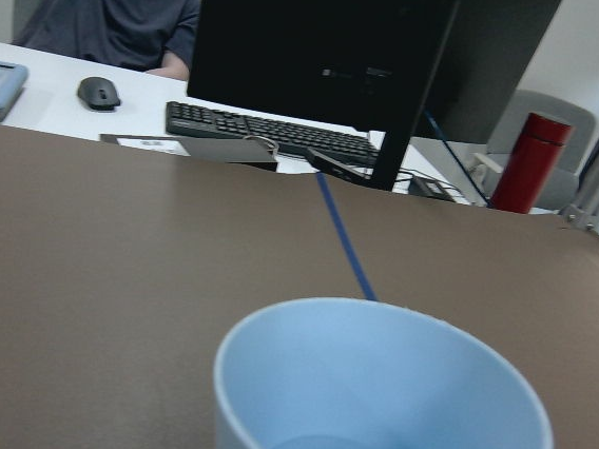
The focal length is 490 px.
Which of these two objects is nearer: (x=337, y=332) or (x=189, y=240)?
(x=337, y=332)

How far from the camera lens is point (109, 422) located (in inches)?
9.57

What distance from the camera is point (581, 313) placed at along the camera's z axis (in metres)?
0.488

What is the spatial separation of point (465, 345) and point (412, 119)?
561 millimetres

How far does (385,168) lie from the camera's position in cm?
72.0

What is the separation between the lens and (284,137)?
949 millimetres

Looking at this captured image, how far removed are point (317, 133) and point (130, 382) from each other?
818mm

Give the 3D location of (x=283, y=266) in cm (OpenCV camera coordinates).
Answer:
(-1.4, 3.5, 41.3)

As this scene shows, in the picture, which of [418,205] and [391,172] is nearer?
[418,205]

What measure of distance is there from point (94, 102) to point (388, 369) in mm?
846

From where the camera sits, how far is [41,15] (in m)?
1.247

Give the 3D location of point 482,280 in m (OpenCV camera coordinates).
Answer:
(0.184, 0.057, 0.490)

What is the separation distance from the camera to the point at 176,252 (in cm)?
38.7

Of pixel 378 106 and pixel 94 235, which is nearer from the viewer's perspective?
pixel 94 235

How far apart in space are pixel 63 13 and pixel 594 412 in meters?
1.387

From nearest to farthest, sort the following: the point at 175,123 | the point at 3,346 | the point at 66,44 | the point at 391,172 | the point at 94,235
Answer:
the point at 3,346, the point at 94,235, the point at 391,172, the point at 175,123, the point at 66,44

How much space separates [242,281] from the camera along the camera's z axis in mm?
377

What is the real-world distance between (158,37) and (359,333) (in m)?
1.350

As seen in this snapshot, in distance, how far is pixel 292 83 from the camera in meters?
0.672

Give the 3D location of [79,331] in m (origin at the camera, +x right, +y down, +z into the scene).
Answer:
(-0.130, 0.063, 0.288)

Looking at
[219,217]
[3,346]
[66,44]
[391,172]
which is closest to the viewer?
[3,346]

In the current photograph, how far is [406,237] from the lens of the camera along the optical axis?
0.530 meters

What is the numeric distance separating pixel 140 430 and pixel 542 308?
39.4 centimetres
